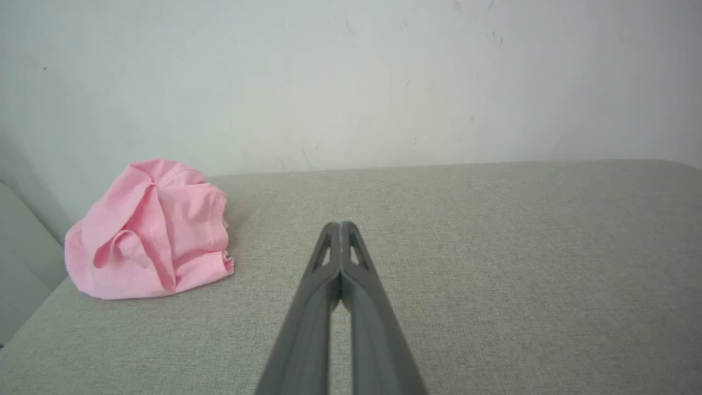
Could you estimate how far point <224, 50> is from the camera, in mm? 528 mm
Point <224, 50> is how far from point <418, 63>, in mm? 386 mm
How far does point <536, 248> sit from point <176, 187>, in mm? 408 mm
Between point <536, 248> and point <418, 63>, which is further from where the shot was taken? Point <418, 63>
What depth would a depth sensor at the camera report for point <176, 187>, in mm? 309 mm
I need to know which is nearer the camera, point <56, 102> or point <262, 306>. Point <262, 306>
